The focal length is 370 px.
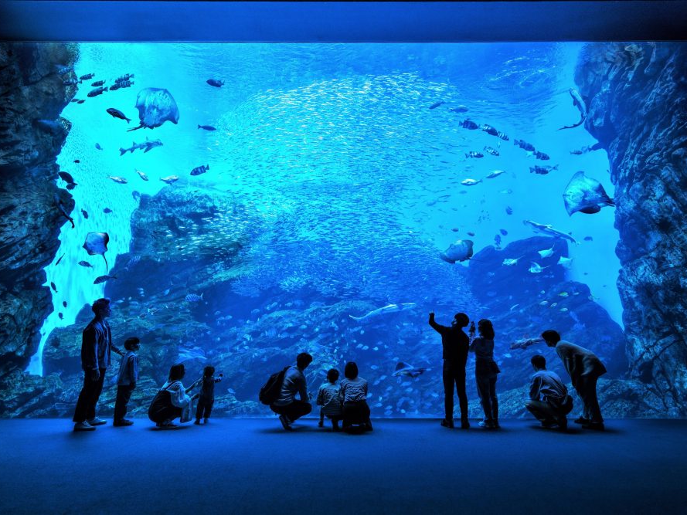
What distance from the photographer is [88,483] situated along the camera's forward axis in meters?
2.33

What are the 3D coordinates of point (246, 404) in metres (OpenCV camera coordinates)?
(-3.54, 5.41, 13.32)

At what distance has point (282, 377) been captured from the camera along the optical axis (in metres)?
4.88

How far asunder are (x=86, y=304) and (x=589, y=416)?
19636 mm

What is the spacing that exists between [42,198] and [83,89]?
7.79m

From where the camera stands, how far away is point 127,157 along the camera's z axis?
68.7 ft

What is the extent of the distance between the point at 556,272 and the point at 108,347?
22.3m

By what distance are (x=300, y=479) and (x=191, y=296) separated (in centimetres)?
1234

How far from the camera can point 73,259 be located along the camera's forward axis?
59.6ft

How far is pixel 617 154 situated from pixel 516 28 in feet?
25.0

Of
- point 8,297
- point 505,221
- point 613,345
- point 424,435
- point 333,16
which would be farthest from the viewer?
point 505,221

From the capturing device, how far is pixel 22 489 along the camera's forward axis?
2.22 m

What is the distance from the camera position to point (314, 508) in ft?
6.42

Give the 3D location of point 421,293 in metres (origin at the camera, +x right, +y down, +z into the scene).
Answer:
(4.54, 2.08, 21.36)

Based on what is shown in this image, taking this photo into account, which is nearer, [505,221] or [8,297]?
[8,297]

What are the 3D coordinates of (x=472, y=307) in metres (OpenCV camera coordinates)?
(7.35, 2.88, 20.95)

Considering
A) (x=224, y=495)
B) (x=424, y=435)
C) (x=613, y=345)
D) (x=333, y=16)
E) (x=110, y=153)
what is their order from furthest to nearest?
1. (x=110, y=153)
2. (x=613, y=345)
3. (x=333, y=16)
4. (x=424, y=435)
5. (x=224, y=495)

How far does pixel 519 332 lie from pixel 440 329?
48.9ft

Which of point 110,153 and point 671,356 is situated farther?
point 110,153

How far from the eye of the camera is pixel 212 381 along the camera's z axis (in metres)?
5.75

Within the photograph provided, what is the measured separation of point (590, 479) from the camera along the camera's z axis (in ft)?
8.17

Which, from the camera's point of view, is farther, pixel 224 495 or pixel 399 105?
pixel 399 105

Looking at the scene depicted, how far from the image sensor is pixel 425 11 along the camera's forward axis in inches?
253
